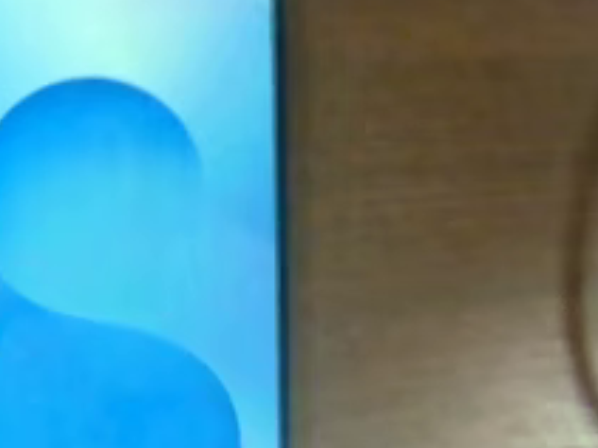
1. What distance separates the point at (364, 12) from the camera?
Approximately 189 mm
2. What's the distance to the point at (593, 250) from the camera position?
Approximately 217 mm
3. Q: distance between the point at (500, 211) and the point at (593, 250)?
Approximately 24 mm
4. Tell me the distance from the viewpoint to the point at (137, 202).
Approximately 172 mm
